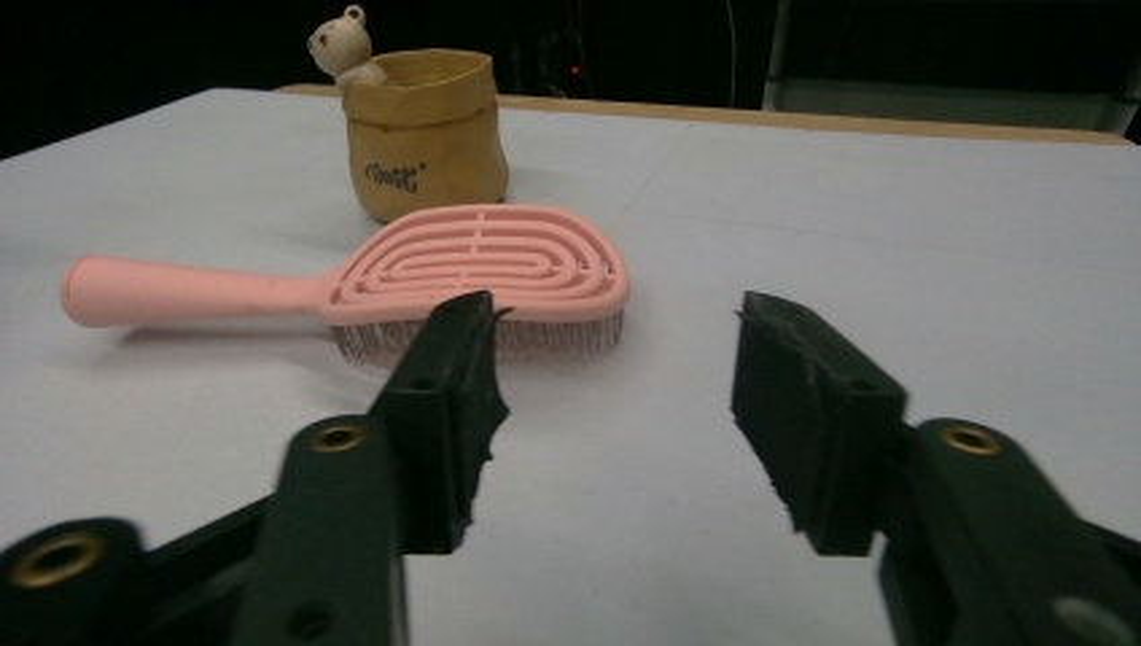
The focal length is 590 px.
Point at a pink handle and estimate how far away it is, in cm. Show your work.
Location: (117, 289)
Endpoints: (60, 292), (321, 292)
Size in the image = 321 - 60 = 261 px
Physical size ≈ 10.4 cm
Depth = focal length · physical size / size in the image = 590 · 10.4 / 261 = 23.5 cm
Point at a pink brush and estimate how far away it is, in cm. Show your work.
Location: (526, 251)
Endpoints: (62, 298), (624, 275)
Size in the image = √((624 - 62)² + (298 - 275)²) = 562 px
Physical size ≈ 22.0 cm
Depth = focal length · physical size / size in the image = 590 · 22.0 / 562 = 23.1 cm
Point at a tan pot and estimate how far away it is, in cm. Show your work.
Location: (426, 149)
Endpoints: (349, 142), (496, 121)
Size in the image = √((496 - 349)² + (142 - 121)²) = 148 px
Physical size ≈ 7.5 cm
Depth = focal length · physical size / size in the image = 590 · 7.5 / 148 = 29.9 cm
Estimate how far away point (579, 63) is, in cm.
187.5
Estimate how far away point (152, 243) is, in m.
0.33
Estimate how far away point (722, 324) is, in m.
0.23
